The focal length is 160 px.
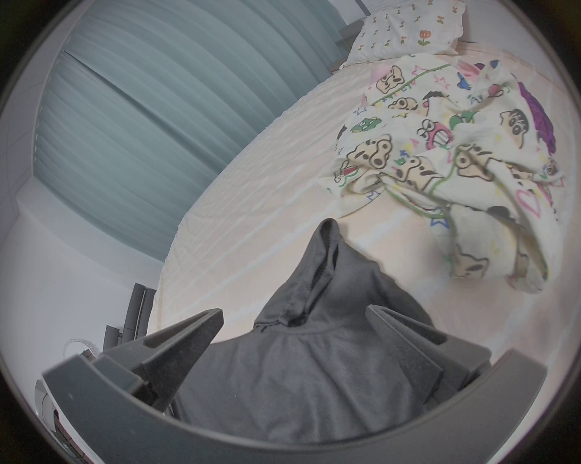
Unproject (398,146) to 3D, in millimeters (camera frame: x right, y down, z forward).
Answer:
(106, -85, 123)

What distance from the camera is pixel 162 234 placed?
5.321ft

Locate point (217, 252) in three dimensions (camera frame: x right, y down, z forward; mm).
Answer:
(-194, 52, 397)

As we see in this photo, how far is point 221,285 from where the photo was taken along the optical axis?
1.014ft

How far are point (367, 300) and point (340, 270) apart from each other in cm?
4.0

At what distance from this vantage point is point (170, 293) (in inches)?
21.05

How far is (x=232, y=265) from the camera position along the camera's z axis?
31.5 cm

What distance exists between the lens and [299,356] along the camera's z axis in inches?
5.51

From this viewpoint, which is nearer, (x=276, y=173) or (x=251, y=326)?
(x=251, y=326)

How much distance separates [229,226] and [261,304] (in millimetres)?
274

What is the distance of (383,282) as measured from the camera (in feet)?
0.394

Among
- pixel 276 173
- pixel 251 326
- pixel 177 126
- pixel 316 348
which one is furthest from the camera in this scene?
pixel 177 126

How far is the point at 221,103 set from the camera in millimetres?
893

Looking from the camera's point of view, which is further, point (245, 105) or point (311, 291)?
point (245, 105)

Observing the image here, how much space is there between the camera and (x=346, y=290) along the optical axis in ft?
0.454

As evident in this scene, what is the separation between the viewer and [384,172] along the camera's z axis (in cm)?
14.3

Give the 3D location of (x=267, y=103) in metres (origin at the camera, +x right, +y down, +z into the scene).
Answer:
(-0.167, -0.971, 0.968)

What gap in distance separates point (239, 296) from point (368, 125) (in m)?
0.329

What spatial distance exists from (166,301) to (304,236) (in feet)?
2.296

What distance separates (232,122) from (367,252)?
133.3cm

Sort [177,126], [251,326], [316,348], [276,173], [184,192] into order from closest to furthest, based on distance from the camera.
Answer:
[316,348] < [251,326] < [276,173] < [177,126] < [184,192]

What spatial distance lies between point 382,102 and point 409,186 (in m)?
0.156

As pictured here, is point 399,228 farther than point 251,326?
No
